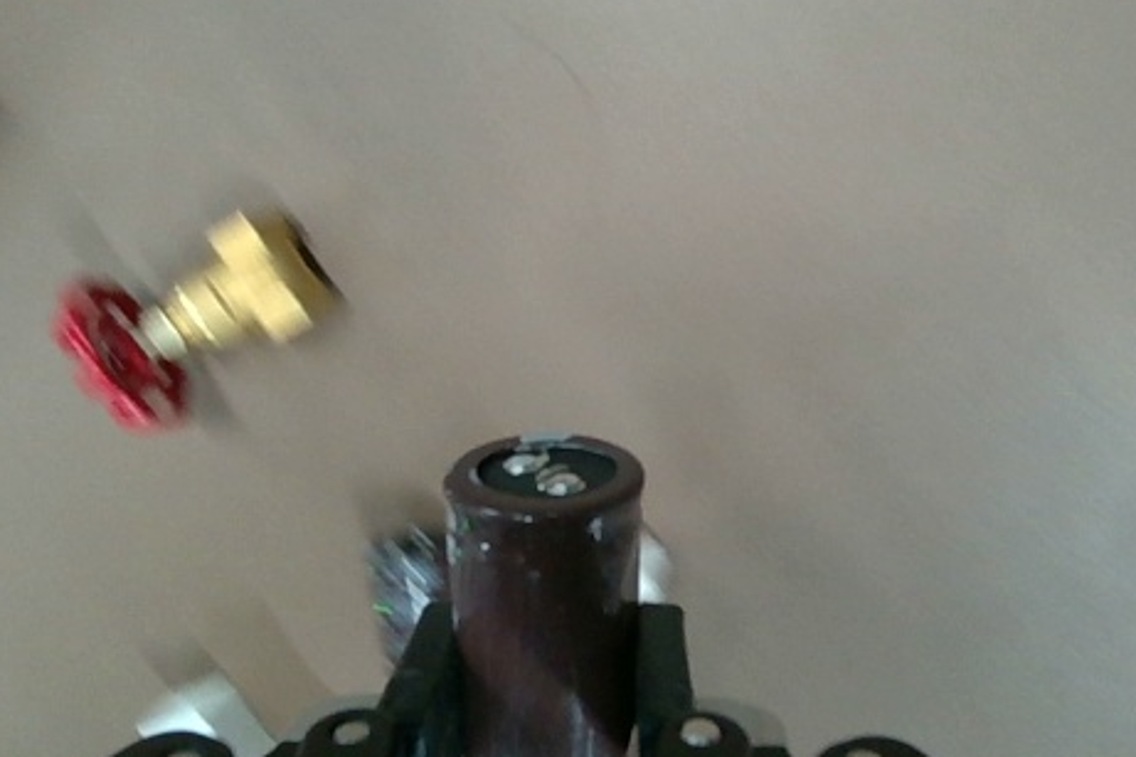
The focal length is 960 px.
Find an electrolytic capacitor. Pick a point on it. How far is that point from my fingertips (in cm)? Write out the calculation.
Where the fingertips would meet: at (549, 692), depth ≈ 16.4 cm
Electrolytic capacitor: at (543, 679), depth ≈ 14.0 cm
Forward = object depth − fingertip depth = 14.0 − 16.4 = -2.4 cm
Right of the fingertips ≈ 0.1 cm
Down from the fingertips ≈ -1.1 cm
Straight-line distance = √(forward² + right² + down²) = √((-2.4)² + 0.1² + (-1.1)²) = 2.6 cm
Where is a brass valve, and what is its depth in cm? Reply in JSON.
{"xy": [208, 316], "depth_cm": 29.1}
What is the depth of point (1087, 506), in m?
0.292
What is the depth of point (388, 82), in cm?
29.0
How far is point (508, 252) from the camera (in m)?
0.298
